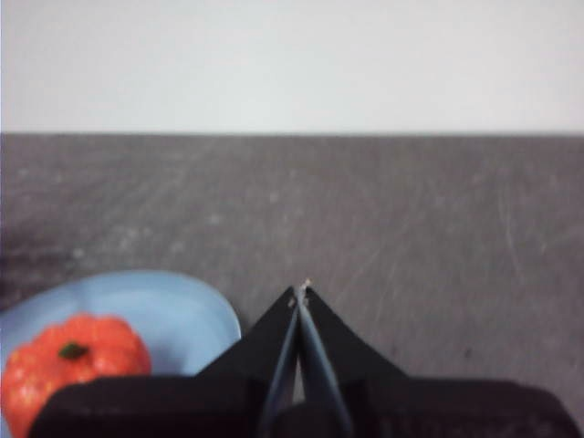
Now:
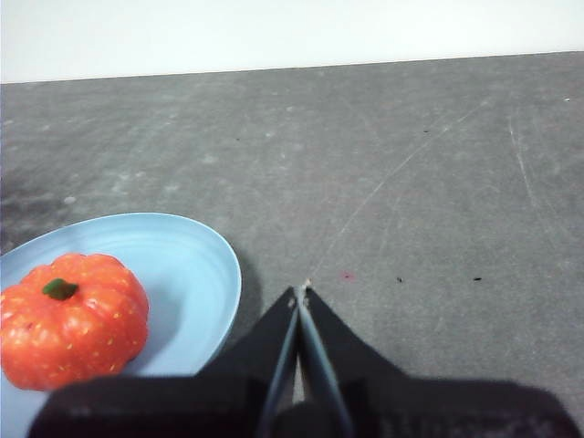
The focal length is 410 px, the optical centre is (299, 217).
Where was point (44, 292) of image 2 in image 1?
[56, 353]
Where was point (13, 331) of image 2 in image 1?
[24, 389]
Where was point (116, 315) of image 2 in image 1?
hidden
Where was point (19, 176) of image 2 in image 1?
[30, 227]
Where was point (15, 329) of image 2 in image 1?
[26, 388]
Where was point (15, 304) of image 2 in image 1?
[27, 363]
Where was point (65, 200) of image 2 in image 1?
[74, 253]
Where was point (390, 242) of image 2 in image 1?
[385, 311]
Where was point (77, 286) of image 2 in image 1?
[87, 348]
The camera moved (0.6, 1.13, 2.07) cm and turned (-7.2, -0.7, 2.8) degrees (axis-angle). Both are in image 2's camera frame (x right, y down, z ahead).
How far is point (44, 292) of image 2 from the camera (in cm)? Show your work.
Same point in image 1: (56, 353)
Lens distortion: small
Without the rotation = (56, 353) rotated by (7.2, 0.7, -2.8) degrees = (76, 308)
Parallax in x = 76 − 44 = 32 px
Pixels from centre = 76 − 299 = -223 px
Depth = (focal length × move right − pixels from centre × move ahead) / parallax = (410 × 0.6 − (-223) × 2.07) / 32 = (246 − (-461.61)) / 32 = 707.61 / 32 = 22.1 cm
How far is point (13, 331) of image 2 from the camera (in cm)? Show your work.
Same point in image 1: (24, 389)
Lens distortion: small
Without the rotation = (24, 389) rotated by (7.2, 0.7, -2.8) degrees = (50, 342)
Parallax in x = 50 − 13 = 37 px
Pixels from centre = 50 − 299 = -249 px
Depth = (focal length × move right − pixels from centre × move ahead) / parallax = (410 × 0.6 − (-249) × 2.07) / 37 = (246 − (-515.43)) / 37 = 761.43 / 37 = 20.6 cm
